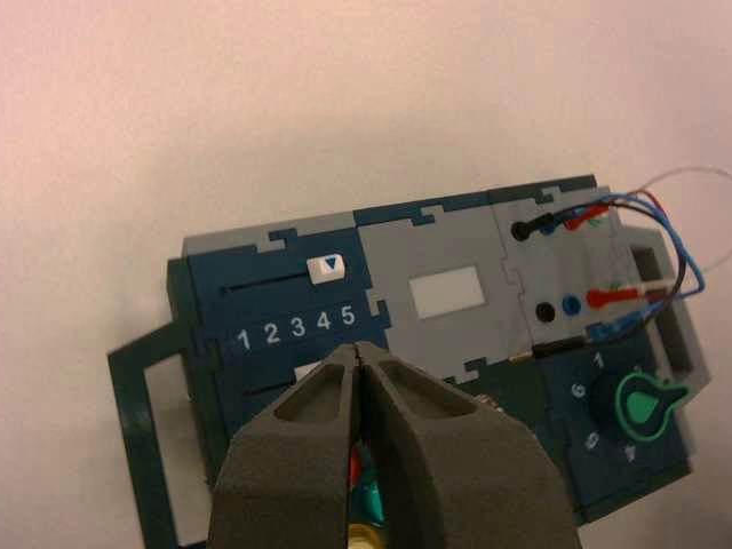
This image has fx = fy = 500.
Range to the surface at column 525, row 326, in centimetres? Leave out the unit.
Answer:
32.2
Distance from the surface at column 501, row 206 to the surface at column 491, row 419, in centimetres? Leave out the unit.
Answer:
27.2
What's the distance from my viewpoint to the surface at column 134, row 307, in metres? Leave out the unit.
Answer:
0.313
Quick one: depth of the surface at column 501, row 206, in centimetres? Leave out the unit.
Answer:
33.4
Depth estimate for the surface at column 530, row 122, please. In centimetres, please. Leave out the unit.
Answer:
47.7
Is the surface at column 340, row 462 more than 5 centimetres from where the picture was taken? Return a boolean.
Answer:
True
